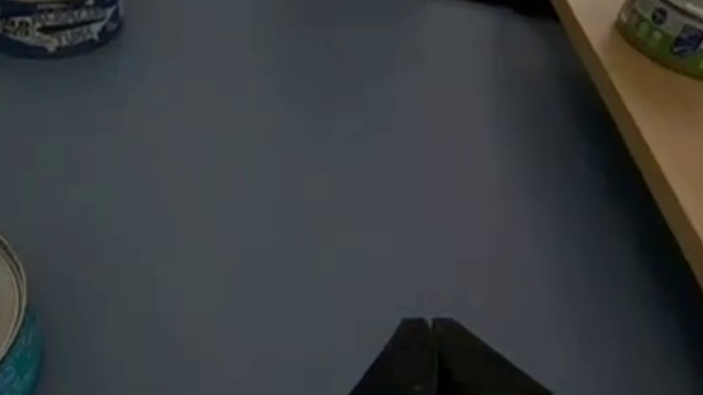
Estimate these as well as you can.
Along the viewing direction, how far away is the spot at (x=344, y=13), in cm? roughly 42.0 centimeters
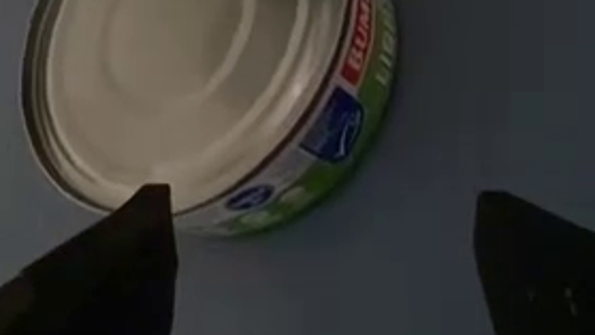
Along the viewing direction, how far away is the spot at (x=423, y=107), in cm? roughly 15.1 centimeters
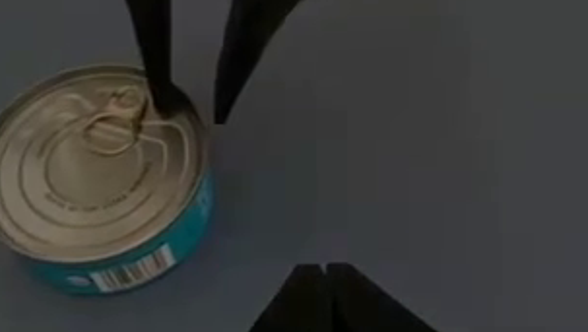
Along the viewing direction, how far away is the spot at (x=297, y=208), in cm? roughly 25.3 centimeters
